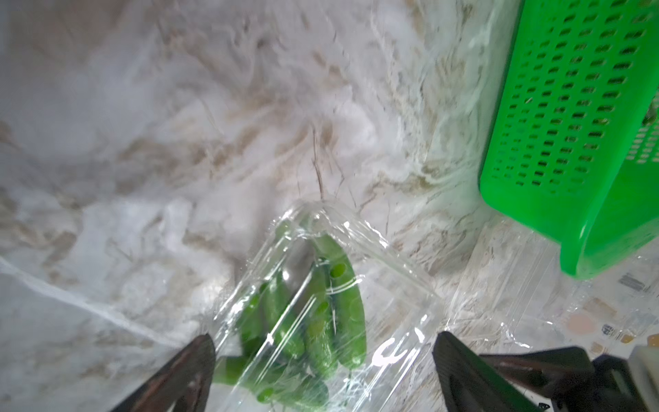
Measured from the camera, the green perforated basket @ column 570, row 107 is 16 centimetres away.
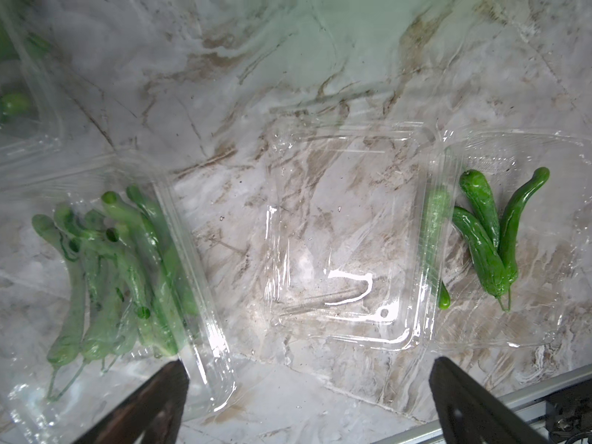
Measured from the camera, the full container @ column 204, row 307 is 23 centimetres away.
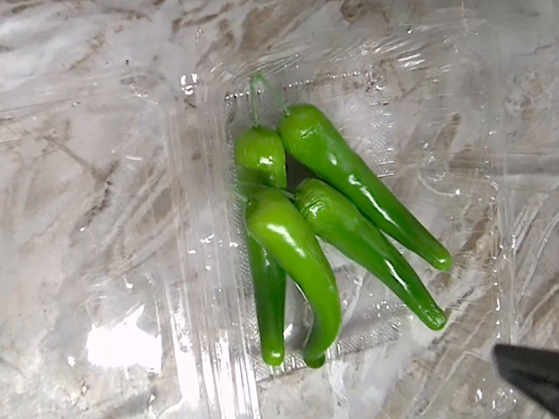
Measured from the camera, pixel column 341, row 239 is 27 centimetres away.
